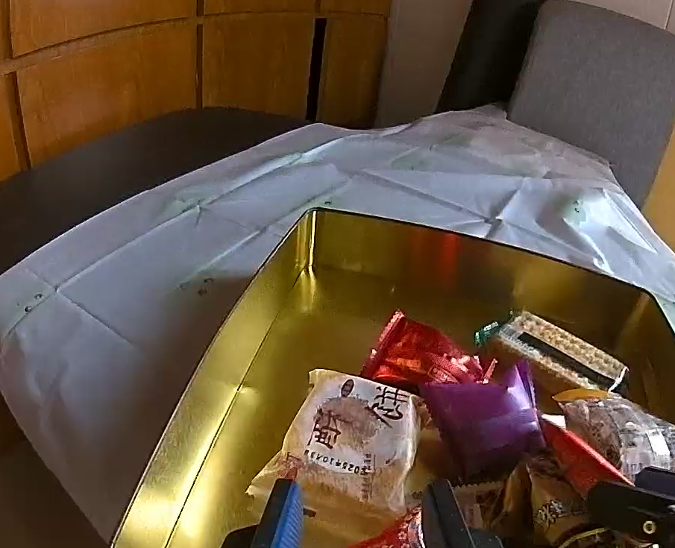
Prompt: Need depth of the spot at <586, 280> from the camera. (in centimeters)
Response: It's roughly 31.0 centimeters from the lens.

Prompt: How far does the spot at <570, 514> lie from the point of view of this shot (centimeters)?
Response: The depth is 15.1 centimeters.

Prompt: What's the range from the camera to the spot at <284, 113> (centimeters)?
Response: Its depth is about 112.8 centimeters.

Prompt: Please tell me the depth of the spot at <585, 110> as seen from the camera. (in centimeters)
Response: About 89.5 centimeters from the camera.

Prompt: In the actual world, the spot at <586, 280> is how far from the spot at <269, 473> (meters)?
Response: Best guess: 0.264 meters.

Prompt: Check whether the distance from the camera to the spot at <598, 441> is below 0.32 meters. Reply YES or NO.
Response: YES

